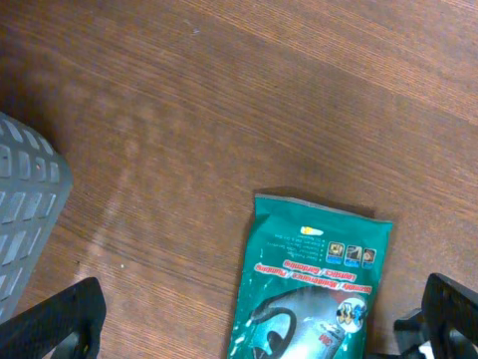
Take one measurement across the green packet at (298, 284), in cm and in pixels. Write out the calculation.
True span ≈ 13.2 cm
Edge pixels: (242, 274), (374, 299)
Span in pixels = √((374 − 242)² + (299 − 274)²) = 134 px
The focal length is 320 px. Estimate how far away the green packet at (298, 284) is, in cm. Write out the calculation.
Depth = focal length × true span / span in pixels = 320 × 13.2 / 134 = 31.5 cm
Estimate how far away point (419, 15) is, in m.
0.365
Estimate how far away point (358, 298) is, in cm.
31.1
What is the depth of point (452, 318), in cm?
8.1
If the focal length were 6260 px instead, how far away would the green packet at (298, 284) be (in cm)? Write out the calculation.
Depth = focal length × true span / span in pixels = 6260 × 13.2 / 134 = 616.7 cm
